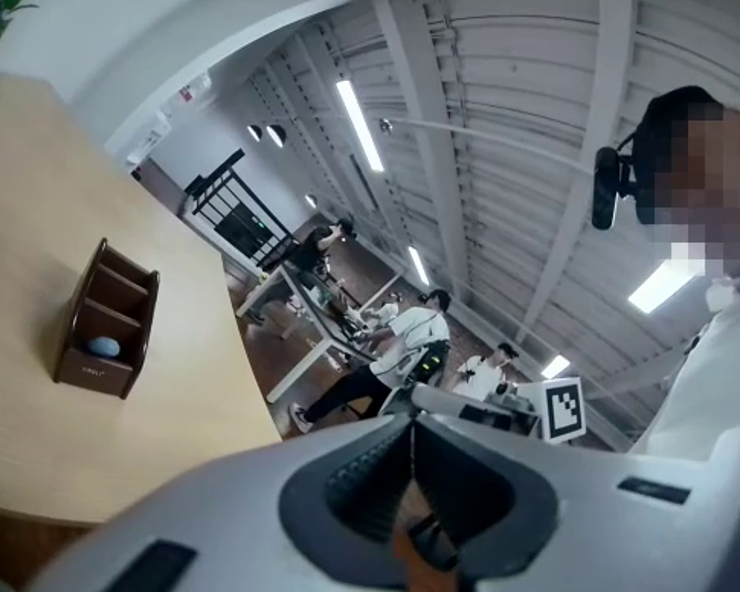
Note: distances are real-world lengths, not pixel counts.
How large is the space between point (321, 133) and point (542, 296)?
16.294ft

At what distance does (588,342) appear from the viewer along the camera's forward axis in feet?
7.724

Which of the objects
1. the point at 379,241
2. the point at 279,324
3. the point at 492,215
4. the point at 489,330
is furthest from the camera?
the point at 379,241

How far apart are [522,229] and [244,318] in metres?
3.243

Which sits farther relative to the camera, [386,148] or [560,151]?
[386,148]

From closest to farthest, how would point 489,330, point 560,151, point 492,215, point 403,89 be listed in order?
point 560,151
point 403,89
point 492,215
point 489,330

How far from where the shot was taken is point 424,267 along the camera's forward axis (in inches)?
169.78

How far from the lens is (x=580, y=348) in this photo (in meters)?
2.570

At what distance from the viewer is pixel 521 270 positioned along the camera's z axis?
9.099 ft

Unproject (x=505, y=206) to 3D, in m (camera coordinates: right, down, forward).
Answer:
(1.493, -1.034, 2.205)

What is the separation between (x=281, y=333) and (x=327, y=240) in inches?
52.24

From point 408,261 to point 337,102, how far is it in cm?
302.5

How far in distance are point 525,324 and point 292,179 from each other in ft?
18.206

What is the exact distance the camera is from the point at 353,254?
485.5 centimetres

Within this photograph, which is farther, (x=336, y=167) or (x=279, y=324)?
(x=336, y=167)

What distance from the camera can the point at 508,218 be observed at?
2.298 meters

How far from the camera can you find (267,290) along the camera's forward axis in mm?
2404

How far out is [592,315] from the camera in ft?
6.601

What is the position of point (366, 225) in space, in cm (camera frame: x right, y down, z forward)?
(-8.8, -148.7, 475.3)

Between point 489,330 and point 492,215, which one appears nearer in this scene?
point 492,215

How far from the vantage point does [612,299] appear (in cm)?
161.7

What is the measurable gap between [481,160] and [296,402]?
2.918 metres

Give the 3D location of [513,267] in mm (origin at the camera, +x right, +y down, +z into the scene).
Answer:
(2043, -424, 2881)
